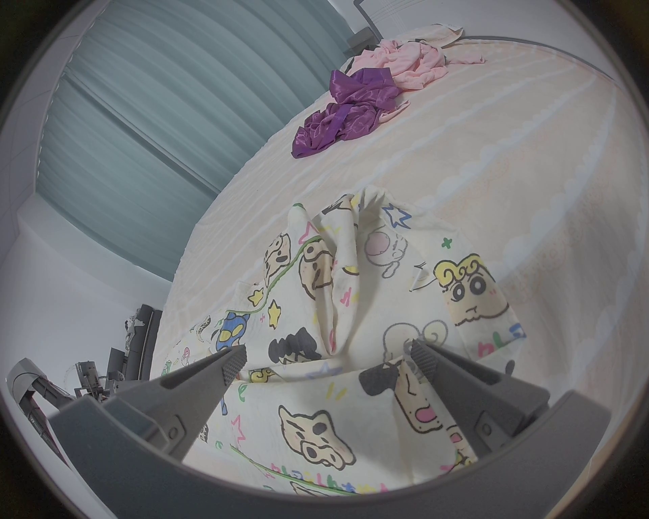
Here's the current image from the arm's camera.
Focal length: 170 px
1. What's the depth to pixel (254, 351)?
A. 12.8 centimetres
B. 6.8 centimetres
A.
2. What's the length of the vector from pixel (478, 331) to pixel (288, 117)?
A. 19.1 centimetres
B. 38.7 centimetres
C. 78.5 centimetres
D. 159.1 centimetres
D.
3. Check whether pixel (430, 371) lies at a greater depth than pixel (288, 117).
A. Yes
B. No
B.
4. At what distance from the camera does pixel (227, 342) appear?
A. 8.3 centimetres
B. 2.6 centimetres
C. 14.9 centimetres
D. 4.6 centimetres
C.
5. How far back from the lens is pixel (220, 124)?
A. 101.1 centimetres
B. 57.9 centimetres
A.
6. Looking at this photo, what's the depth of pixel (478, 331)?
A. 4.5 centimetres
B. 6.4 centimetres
B.
